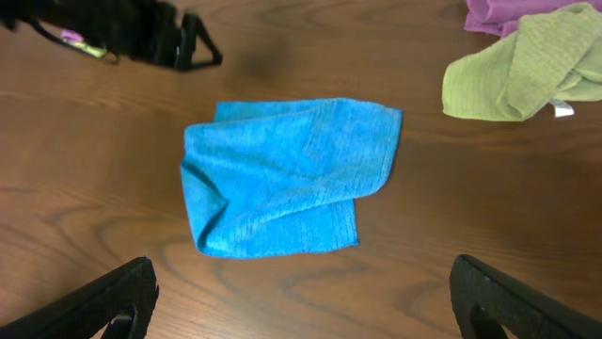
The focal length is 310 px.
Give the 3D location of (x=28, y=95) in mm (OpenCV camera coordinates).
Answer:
(-566, -152, 634)

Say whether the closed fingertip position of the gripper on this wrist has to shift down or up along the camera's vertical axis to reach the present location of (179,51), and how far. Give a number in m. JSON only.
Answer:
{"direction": "up", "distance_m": 0.162}

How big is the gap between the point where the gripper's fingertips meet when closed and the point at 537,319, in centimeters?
5.9

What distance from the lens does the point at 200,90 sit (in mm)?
544

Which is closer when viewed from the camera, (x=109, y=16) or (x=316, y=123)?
(x=109, y=16)

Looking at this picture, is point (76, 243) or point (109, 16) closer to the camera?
point (109, 16)

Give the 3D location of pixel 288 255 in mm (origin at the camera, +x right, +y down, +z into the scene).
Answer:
(-13, 113, 393)

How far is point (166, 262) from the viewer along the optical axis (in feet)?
1.383

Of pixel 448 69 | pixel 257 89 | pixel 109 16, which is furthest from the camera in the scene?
pixel 257 89

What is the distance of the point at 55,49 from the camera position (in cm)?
68.5

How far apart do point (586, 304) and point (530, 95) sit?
243mm

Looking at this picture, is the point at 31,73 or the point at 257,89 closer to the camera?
the point at 257,89

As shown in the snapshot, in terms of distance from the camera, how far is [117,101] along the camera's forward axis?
575 millimetres

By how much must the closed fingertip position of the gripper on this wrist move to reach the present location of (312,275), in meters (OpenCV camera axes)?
(0.018, 0.098, 0.282)

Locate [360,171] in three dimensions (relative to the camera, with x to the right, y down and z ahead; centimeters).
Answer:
(8.3, 0.5, 40.9)

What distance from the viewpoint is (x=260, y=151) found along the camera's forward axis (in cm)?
46.2

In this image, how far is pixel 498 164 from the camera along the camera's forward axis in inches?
15.39

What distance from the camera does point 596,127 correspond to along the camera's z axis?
38.7cm

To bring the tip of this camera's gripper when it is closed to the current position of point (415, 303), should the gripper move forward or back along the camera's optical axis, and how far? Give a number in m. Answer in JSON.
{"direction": "forward", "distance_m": 0.248}

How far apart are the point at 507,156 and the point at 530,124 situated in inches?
2.36

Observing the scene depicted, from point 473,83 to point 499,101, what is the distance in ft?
0.146

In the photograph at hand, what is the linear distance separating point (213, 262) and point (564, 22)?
54.3 centimetres

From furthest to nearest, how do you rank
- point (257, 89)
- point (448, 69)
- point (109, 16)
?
point (257, 89) > point (448, 69) > point (109, 16)

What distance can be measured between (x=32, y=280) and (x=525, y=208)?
2.241 feet

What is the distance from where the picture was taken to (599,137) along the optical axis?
38.1 cm

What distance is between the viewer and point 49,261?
1.500 ft

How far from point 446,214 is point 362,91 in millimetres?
220
